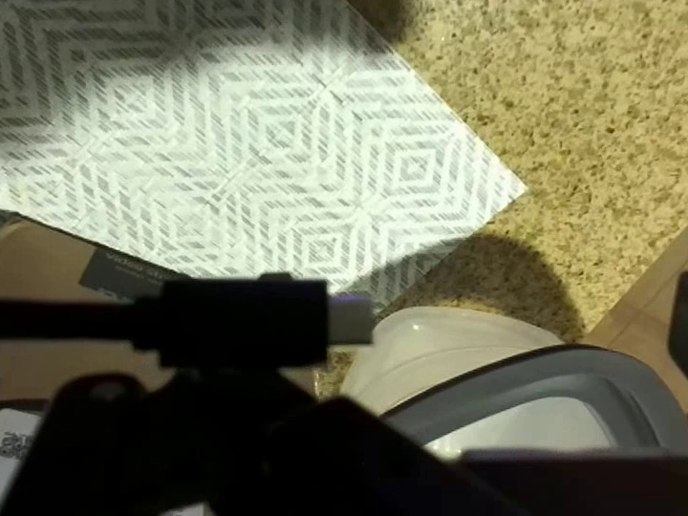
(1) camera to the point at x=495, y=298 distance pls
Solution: 41.7 cm.
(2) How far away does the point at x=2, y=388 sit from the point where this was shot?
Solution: 25.9 cm.
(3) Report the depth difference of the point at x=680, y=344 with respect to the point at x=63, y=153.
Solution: -17.7 cm.
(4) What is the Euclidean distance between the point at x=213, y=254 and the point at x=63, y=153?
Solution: 9.0 cm.
